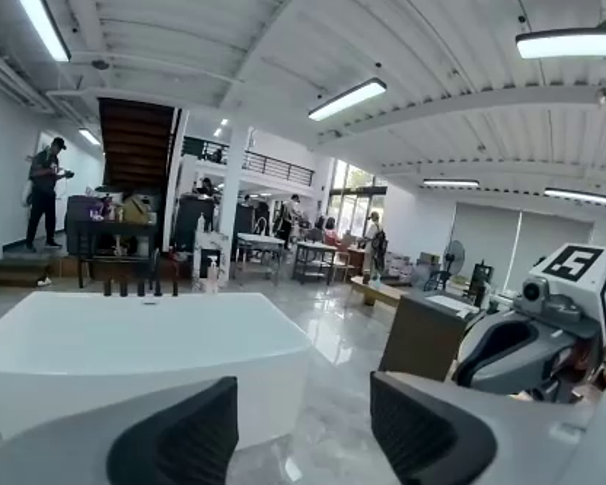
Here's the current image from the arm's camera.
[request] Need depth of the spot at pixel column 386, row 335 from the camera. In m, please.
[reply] 2.40 m or so.
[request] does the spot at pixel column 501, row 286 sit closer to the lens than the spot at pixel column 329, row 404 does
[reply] nope
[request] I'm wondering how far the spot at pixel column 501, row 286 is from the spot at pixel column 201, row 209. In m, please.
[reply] Roughly 6.57 m.
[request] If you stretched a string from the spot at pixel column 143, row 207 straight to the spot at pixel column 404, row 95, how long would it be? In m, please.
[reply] My estimate is 3.74 m.
